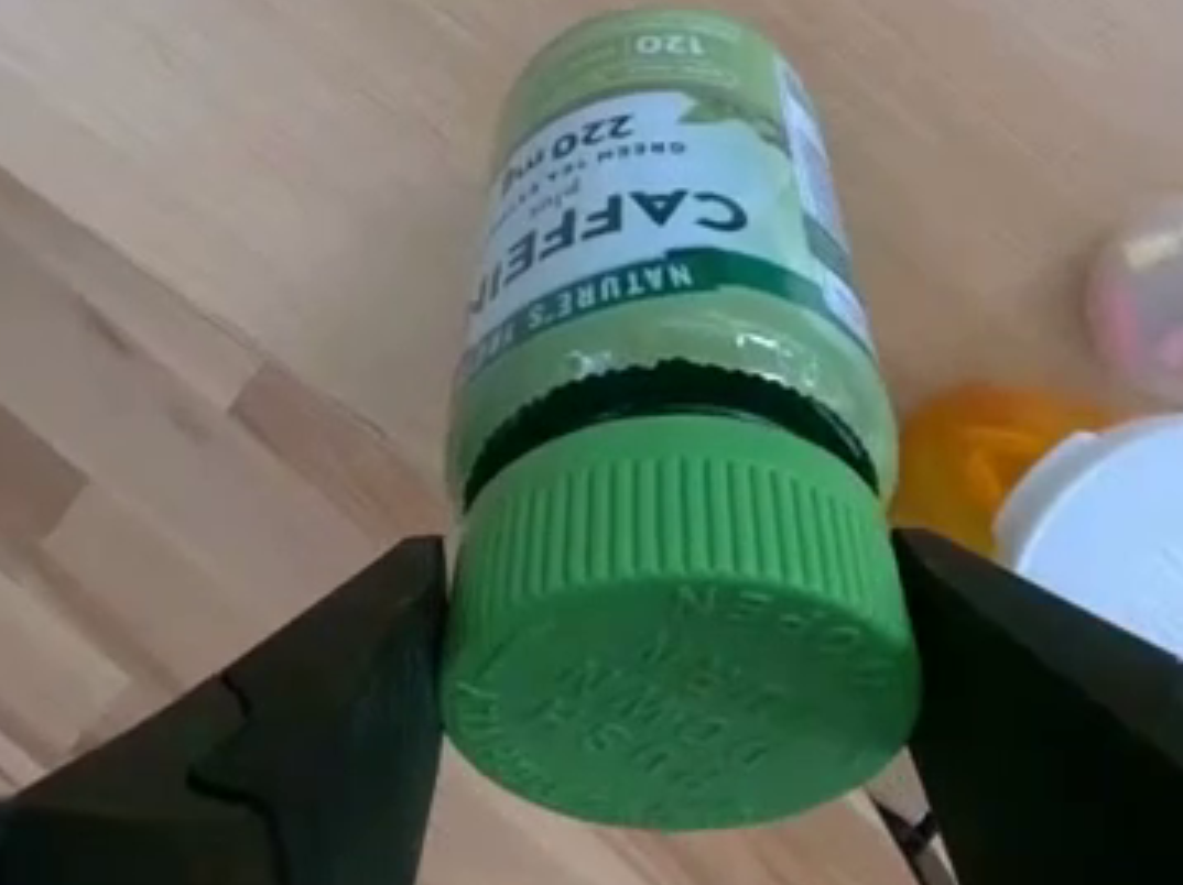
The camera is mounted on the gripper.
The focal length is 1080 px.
Distance (the orange bottle at pixel <986, 427>, the green-capped plastic pill bottle at pixel <682, 688>) (inches) ... 4
farther object (the green-capped plastic pill bottle at pixel <682, 688> | the orange bottle at pixel <986, 427>) ... orange bottle
